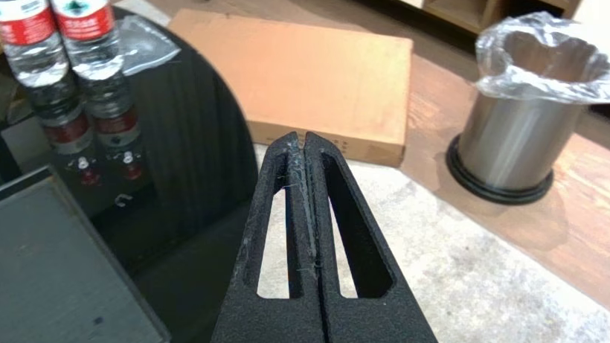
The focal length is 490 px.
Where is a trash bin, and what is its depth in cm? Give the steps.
Location: (502, 155)
Edge pixels: (512, 204), (569, 20)
Size in the image = sqrt((569 - 512)^2 + (204 - 20)^2) = 193 px
Physical size: about 38.7 cm
Depth = focal length * physical size / size in the image = 490 * 38.7 / 193 = 98.3 cm
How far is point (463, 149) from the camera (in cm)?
110.1
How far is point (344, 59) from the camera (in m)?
1.321
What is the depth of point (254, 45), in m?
1.361
